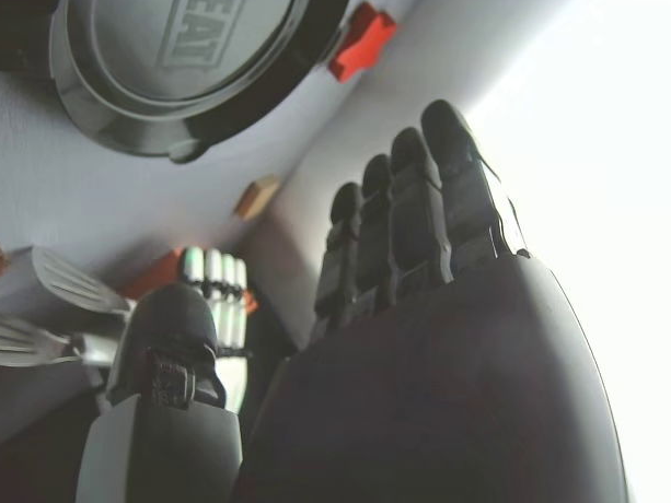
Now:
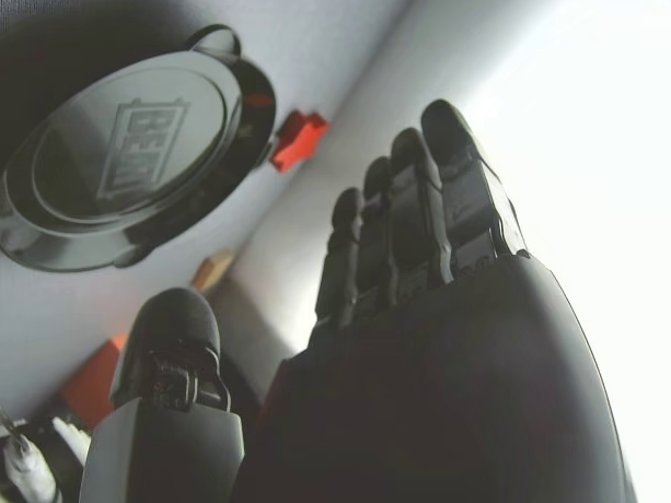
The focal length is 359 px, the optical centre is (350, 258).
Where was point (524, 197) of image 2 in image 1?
[610, 125]
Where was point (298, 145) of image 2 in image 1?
[363, 47]
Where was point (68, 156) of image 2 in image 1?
[132, 2]
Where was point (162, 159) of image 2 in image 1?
[226, 31]
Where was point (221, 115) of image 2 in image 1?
out of view
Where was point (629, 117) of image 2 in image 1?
out of view
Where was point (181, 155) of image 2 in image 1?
[245, 33]
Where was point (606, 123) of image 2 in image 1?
out of view
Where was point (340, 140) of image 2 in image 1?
[404, 53]
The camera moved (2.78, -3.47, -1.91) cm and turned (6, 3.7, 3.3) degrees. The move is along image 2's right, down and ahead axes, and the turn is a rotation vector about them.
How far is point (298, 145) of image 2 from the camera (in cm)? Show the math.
In image 1: (363, 47)
Lens distortion: small
Corrected for the turn = (363, 47) rotated by (-6, -3.7, -3.3) degrees = (329, 95)
Parallax in y = 95 - 145 = -50 px
Pixels from centre = 95 - 258 = -163 px
Depth = (focal length * move down - pixels from centre * move ahead) / parallax = (359 * (-3.47) - (-163) * (-1.91)) / (-50) = (-1245.73 - 311.33) / (-50) = -1557.06 / (-50) = 31.1 cm
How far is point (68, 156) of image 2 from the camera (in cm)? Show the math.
In image 1: (132, 2)
Lens distortion: small
Corrected for the turn = (132, 2) rotated by (-6, -3.7, -3.3) degrees = (101, 59)
Parallax in y = 59 - 156 = -97 px
Pixels from centre = 59 - 258 = -199 px
Depth = (focal length * move down - pixels from centre * move ahead) / parallax = (359 * (-3.47) - (-199) * (-1.91)) / (-97) = (-1245.73 - 380.09) / (-97) = -1625.82 / (-97) = 16.8 cm
